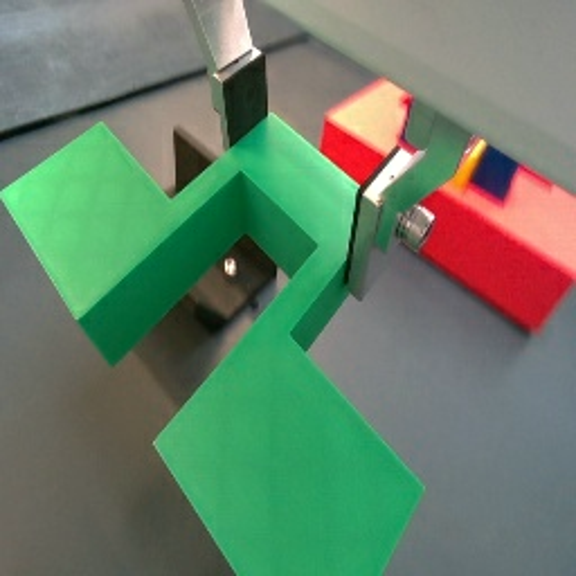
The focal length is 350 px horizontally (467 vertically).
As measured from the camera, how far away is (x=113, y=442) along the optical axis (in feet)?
0.64

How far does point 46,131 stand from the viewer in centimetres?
35.0

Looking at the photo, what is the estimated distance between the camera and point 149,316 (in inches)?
5.90

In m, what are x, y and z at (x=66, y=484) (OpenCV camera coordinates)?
(-0.112, 0.077, 0.181)

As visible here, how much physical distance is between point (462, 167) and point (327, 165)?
0.19m

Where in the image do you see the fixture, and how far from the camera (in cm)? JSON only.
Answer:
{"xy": [214, 293], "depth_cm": 25.9}

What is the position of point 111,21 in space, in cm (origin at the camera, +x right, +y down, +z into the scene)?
(-19.7, -23.1, 40.1)

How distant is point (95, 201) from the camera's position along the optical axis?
0.471 feet

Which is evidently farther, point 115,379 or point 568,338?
point 568,338

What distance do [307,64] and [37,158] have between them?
40.2cm

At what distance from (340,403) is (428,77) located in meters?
0.07

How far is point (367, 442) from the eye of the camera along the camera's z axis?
0.11 meters

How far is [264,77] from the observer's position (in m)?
0.16

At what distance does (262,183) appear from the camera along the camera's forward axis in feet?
0.49

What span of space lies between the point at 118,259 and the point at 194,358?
111 millimetres

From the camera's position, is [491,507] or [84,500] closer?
[84,500]

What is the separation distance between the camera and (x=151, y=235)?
0.14 m

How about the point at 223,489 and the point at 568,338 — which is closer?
the point at 223,489
